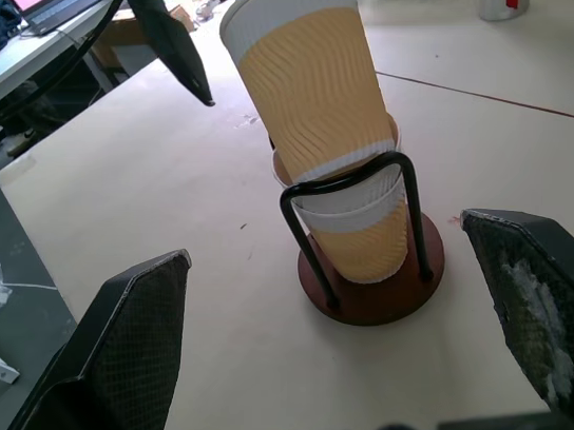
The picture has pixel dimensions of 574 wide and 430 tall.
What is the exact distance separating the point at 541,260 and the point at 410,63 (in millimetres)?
430

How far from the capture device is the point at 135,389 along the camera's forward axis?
69mm

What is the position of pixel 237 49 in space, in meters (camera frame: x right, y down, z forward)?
(-0.021, -0.072, 0.182)

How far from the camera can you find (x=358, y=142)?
19.6 centimetres

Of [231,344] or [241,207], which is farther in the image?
[241,207]

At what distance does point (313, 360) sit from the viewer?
0.832 ft

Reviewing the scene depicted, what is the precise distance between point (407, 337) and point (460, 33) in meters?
0.375

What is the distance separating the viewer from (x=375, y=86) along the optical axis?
0.195 m

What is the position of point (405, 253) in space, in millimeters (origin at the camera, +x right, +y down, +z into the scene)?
(78, 25, 272)

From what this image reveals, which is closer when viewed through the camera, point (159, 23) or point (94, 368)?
point (94, 368)

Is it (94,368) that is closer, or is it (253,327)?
(94,368)

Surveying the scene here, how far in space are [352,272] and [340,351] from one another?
0.163 ft

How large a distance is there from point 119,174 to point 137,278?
0.424 meters

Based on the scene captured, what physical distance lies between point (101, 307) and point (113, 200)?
392mm

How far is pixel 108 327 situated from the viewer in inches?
2.60

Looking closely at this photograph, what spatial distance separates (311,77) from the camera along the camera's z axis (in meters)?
0.179

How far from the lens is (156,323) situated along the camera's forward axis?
80 millimetres

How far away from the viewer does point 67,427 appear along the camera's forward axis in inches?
2.29

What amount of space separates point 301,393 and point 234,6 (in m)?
0.205

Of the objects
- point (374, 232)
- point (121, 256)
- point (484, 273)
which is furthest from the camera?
point (121, 256)

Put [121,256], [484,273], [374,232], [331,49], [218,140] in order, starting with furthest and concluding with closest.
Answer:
[218,140] → [121,256] → [374,232] → [331,49] → [484,273]

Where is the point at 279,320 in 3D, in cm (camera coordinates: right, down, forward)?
(-0.5, 7.1, 27.9)

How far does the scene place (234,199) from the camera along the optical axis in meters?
0.376
